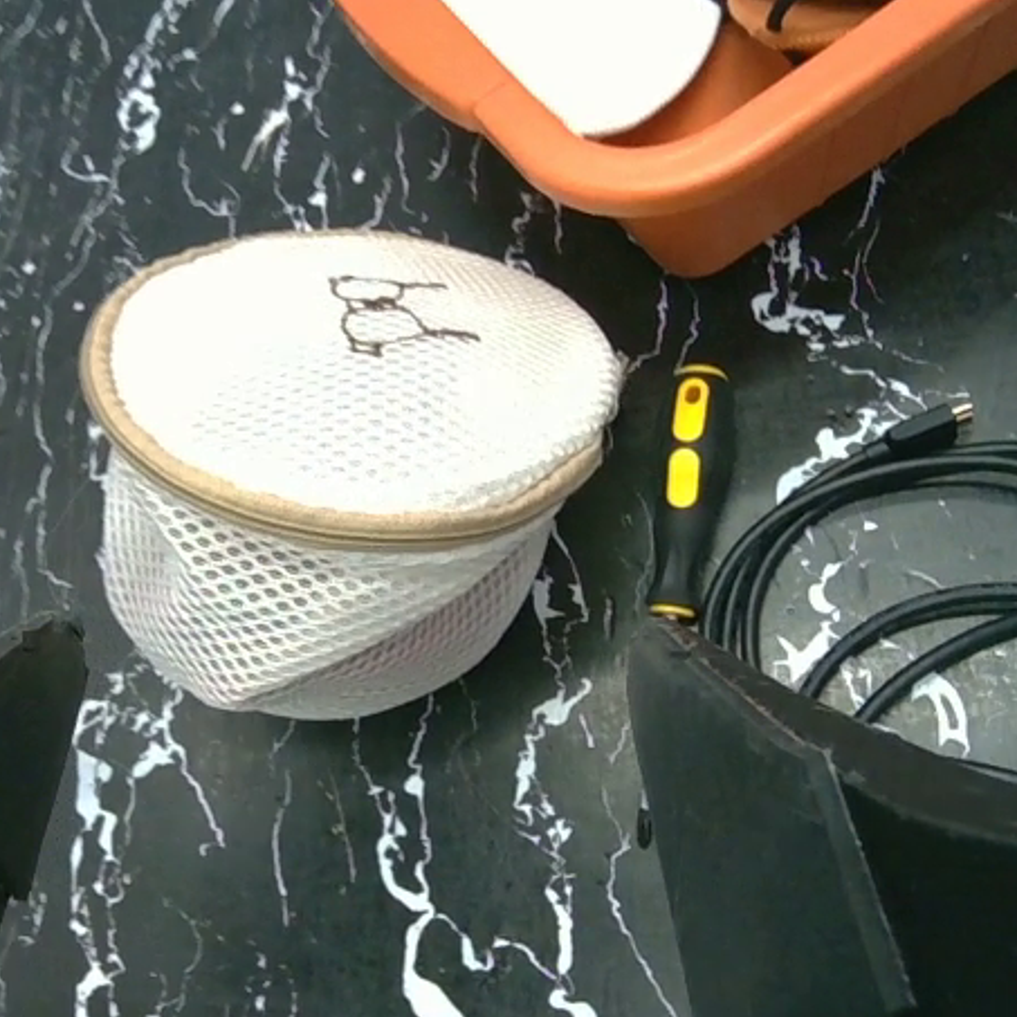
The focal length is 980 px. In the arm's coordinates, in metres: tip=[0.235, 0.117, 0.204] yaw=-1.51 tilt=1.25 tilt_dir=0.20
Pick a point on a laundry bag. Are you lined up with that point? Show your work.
Laundry bag: at (346, 385)
Where the gripper would land, going straight down: (608, 765)
Offset right in the picture ≈ -0.038 m
Offset up in the picture ≈ 0.088 m
Picture right, in the arm's axes = (cos(yaw), sin(yaw)) = (cos(-1.51), sin(-1.51)) = (0.061, -0.998)
Picture up, in the arm's axes = (-sin(yaw), cos(yaw)) = (0.998, 0.061)
Move = offset right × picture right + offset up × picture up = -0.038 × (0.061, -0.998) + 0.088 × (0.998, 0.061) = (0.086, 0.043) m
Goal = tip + move = (0.235, 0.117) + (0.086, 0.043) = (0.321, 0.160) m
Length of the move = √(0.086² + 0.043²) = 0.096 m
Lined up (within 0.02 m)? 0.096 ≥ 0.02, so no
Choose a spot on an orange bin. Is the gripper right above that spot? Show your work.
Orange bin: at (777, 131)
Where the gripper would land, going straight down: (608, 765)
Offset right in the picture ≈ 0.078 m
Offset up in the picture ≈ 0.143 m
Picture right, in the arm's axes = (cos(yaw), sin(yaw)) = (cos(-1.51), sin(-1.51)) = (0.061, -0.998)
Picture up, in the arm's axes = (-sin(yaw), cos(yaw)) = (0.998, 0.061)
Move = offset right × picture right + offset up × picture up = 0.078 × (0.061, -0.998) + 0.143 × (0.998, 0.061) = (0.147, -0.069) m
Goal = tip + move = (0.235, 0.117) + (0.147, -0.069) = (0.382, 0.048) m
Length of the move = √(0.147² + (-0.069)²) = 0.162 m
Lined up (within 0.02 m)? 0.162 ≥ 0.02, so no
